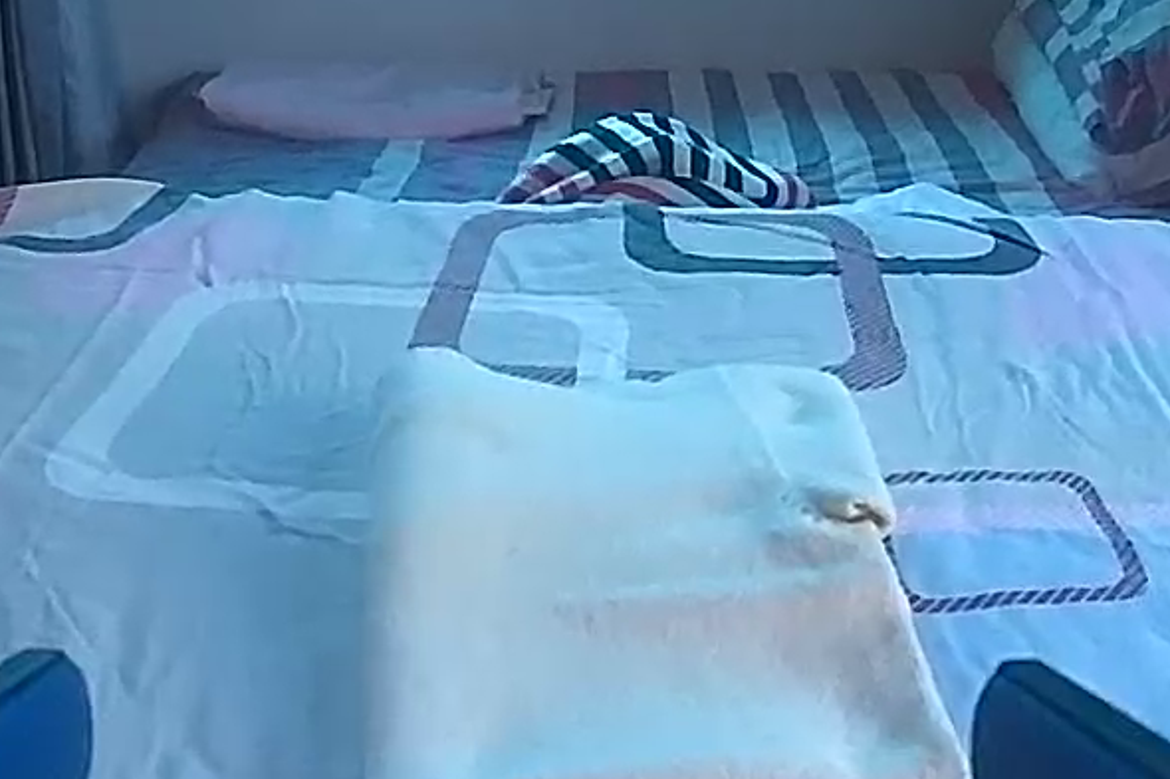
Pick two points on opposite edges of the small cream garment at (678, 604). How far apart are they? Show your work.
True size ≈ 18.3 cm
Edge pixels: (363, 604), (907, 604)
Size in the image = 907 - 363 = 544 px
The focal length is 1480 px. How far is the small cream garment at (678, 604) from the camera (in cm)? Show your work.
Depth = focal length * true size / size in the image = 1480 * 18.3 / 544 = 49.8 cm
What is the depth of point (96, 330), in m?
0.78
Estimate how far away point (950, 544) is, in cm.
57.2
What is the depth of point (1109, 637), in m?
0.51
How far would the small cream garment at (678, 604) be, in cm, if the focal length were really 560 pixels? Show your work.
Depth = focal length * true size / size in the image = 560 * 18.3 / 544 = 18.8 cm
